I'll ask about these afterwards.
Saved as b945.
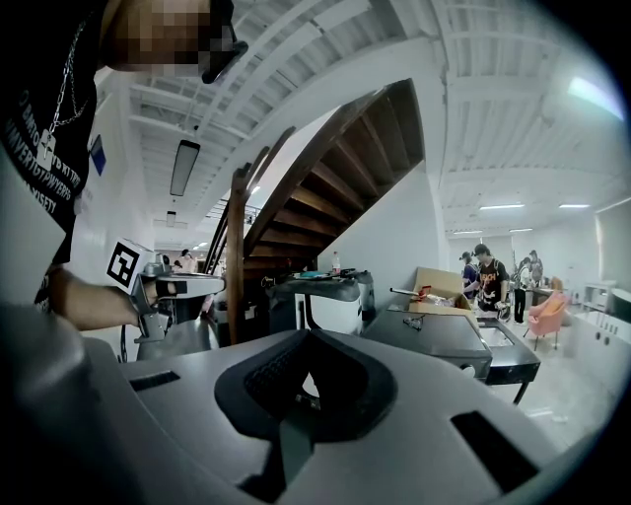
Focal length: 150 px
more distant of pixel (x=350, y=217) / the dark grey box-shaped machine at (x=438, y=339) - pixel (x=350, y=217)
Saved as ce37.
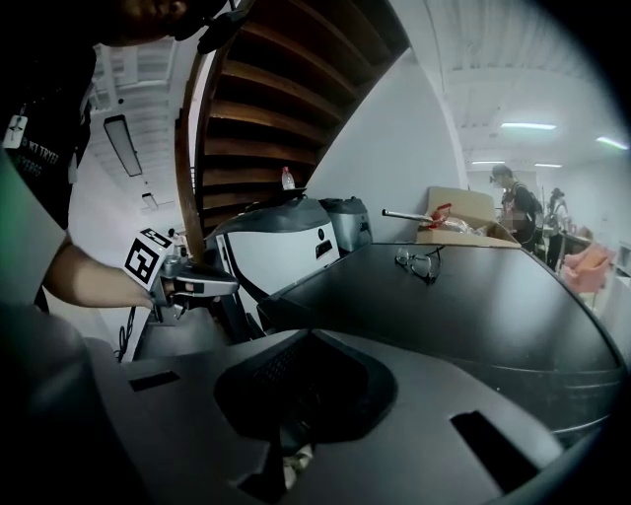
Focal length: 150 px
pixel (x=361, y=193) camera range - 1.44 m
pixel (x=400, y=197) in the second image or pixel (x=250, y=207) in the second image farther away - pixel (x=400, y=197) in the second image
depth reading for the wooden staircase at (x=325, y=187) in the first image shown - 1.37 m
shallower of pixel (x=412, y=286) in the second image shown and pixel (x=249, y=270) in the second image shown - pixel (x=412, y=286) in the second image shown
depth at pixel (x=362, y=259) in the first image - 2.07 m
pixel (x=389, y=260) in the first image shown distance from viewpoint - 1.86 m
